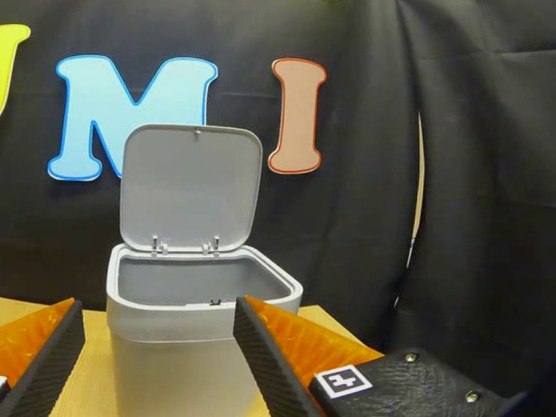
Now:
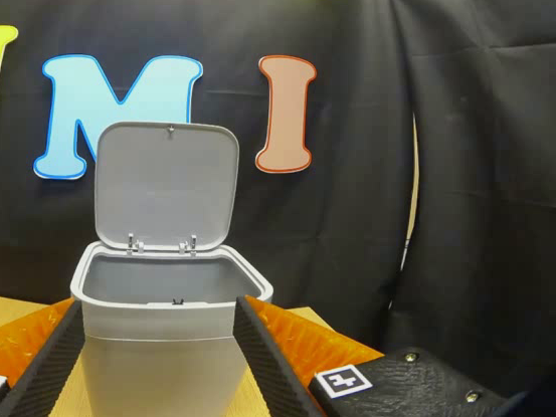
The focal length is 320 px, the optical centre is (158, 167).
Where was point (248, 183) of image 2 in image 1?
[264, 184]
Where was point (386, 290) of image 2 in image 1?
[392, 289]
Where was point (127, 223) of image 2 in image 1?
[152, 225]
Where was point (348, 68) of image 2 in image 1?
[356, 71]
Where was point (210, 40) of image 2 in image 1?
[223, 42]
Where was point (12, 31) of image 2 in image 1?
[24, 30]
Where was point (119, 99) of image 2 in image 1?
[134, 101]
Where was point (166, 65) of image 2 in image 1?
[181, 67]
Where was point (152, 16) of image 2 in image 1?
[165, 17]
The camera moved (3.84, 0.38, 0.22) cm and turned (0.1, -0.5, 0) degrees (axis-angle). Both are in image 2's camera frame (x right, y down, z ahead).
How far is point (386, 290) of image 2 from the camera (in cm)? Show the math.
In image 1: (392, 289)
Lens distortion: too large to triangulate
Estimated depth ≈ 64.6 cm
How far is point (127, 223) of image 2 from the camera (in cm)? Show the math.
In image 1: (152, 225)
Lens distortion: too large to triangulate
Estimated depth ≈ 43.7 cm
